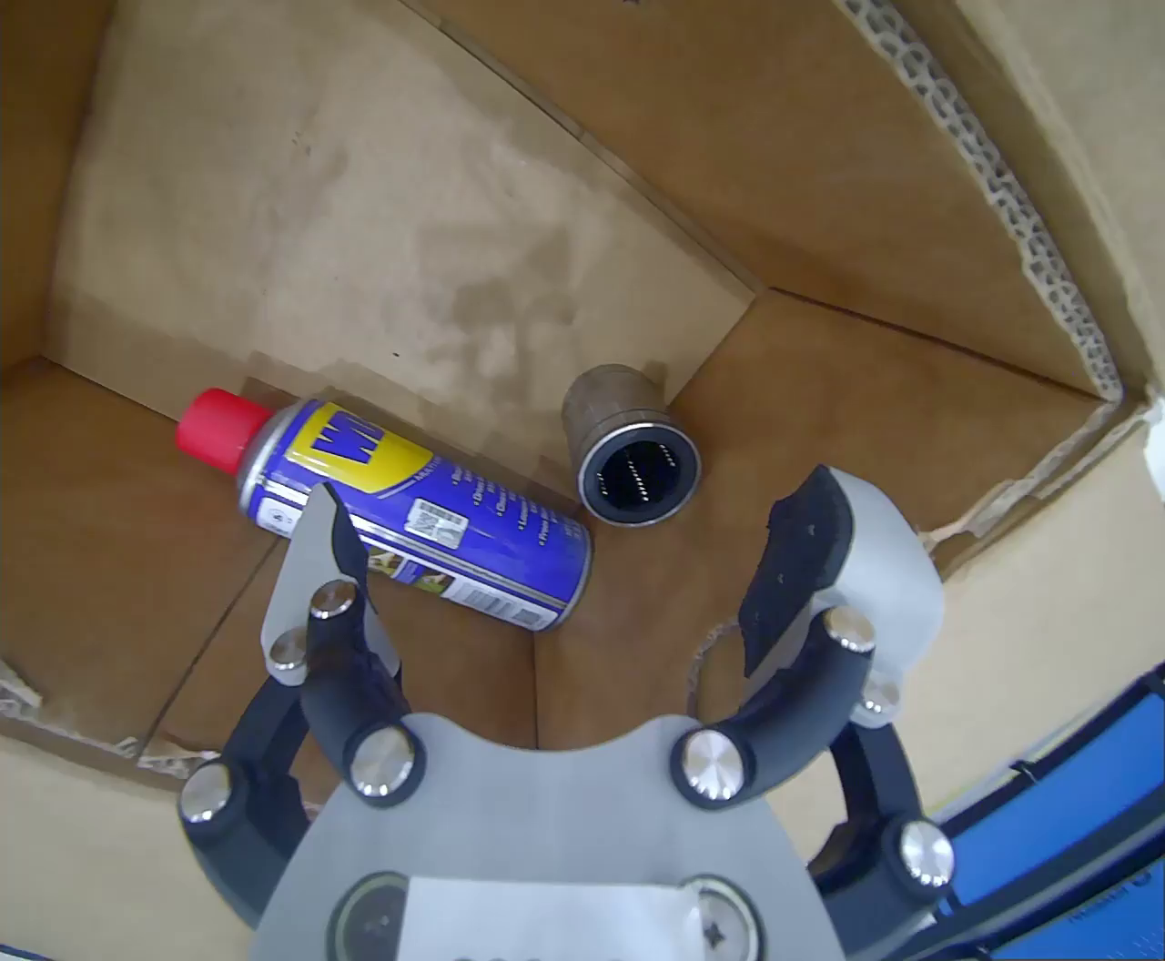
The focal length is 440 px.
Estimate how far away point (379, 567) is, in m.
0.21
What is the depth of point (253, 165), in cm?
17.2
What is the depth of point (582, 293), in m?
0.21
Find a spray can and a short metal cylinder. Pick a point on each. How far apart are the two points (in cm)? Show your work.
Spray can: at (434, 525), depth ~ 20.0 cm
Short metal cylinder: at (637, 469), depth ~ 19.9 cm
Offset in the image plane ~ 9.6 cm
Depth offset = 20.0 - 19.9 = 0.1 cm
Total distance = sqrt(offset in the image plane**2 + depth offset**2) = sqrt(9.6**2 + 0.1**2) = 9.6 cm
